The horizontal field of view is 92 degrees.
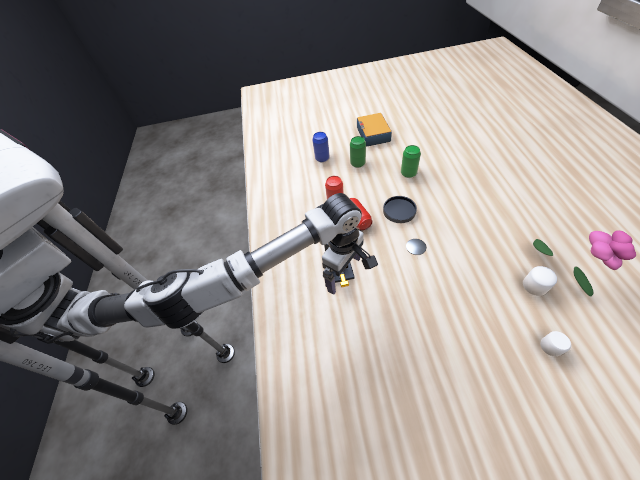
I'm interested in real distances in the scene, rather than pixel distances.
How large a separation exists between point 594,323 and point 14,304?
4.583 feet

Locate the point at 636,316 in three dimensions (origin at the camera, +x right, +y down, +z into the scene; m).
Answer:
(0.861, 0.208, 0.846)

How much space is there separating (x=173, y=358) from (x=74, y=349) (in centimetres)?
54.1

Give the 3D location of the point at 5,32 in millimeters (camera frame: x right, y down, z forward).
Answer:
(-1811, -1195, 1791)

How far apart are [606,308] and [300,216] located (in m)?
0.97

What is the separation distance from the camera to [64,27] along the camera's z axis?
2322mm

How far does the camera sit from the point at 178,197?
8.004 feet

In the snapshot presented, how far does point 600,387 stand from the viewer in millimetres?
757

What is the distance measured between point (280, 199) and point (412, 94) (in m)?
0.94

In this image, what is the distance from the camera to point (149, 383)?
1603 mm

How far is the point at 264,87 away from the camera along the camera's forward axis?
181.2 cm

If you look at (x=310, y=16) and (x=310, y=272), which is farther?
(x=310, y=16)

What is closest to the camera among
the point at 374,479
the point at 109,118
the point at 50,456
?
the point at 374,479

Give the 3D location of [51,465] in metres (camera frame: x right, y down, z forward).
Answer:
(-1.240, 1.042, 1.437)

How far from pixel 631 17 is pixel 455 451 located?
1.79 meters

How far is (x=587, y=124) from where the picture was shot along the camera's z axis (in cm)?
133.1

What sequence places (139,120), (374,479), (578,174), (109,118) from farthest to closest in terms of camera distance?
(139,120) → (109,118) → (578,174) → (374,479)

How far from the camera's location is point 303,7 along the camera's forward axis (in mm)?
2586

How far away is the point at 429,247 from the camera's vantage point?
1.04m

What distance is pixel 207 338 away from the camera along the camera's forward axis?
144.0cm

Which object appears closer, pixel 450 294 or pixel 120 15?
pixel 450 294

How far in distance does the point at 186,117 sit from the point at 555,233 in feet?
10.58

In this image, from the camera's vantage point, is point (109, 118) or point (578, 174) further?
point (109, 118)
